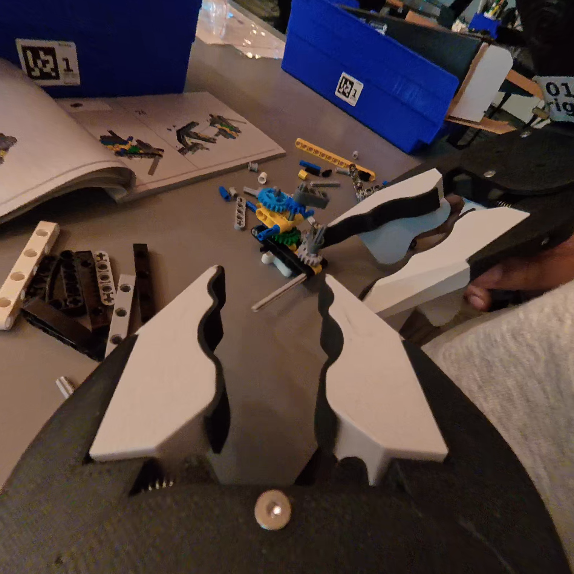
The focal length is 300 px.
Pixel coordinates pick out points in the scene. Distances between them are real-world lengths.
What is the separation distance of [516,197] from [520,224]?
29 mm

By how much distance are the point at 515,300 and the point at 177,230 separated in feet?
0.78

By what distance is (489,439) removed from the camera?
65 mm

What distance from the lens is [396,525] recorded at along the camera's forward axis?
0.154 feet

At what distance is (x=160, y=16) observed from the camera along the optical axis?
0.27 m

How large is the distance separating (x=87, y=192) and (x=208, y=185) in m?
0.09

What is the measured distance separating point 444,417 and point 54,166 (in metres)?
0.23

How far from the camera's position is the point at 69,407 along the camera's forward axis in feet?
0.22

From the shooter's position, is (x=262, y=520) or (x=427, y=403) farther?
(x=427, y=403)

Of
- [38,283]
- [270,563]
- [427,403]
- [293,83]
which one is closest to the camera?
[270,563]

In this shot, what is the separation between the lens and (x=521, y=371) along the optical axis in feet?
0.42

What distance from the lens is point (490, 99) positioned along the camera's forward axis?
1.469ft

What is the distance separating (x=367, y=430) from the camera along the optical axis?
6.6cm

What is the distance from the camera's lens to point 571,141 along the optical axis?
0.573ft

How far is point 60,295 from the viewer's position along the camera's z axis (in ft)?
0.49

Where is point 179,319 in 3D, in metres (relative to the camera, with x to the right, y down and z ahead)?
(-0.036, 0.011, 0.098)

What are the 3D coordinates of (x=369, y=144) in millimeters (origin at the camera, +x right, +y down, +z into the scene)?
(117, -201, 452)

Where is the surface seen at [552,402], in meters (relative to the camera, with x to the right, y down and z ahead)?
(0.099, 0.044, 0.114)

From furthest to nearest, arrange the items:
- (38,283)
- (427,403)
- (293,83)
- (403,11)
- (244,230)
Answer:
(403,11) → (293,83) → (244,230) → (38,283) → (427,403)

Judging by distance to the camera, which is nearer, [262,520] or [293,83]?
[262,520]

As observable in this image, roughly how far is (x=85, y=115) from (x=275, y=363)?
25.6 centimetres

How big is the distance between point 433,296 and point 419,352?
0.271 ft

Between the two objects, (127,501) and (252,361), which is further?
(252,361)
